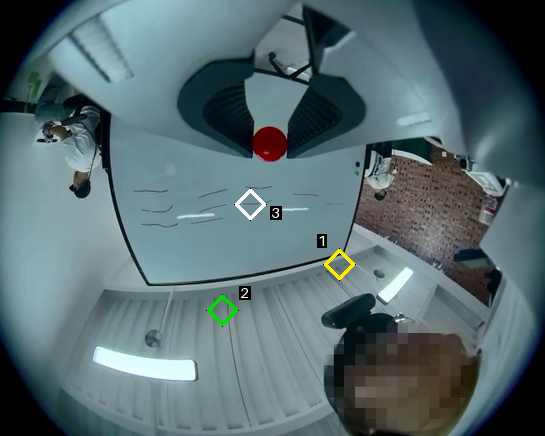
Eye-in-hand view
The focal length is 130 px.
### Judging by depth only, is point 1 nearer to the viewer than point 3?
No

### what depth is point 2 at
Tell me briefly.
150 cm, roughly.

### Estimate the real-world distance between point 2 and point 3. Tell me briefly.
Straight line: 174 cm.

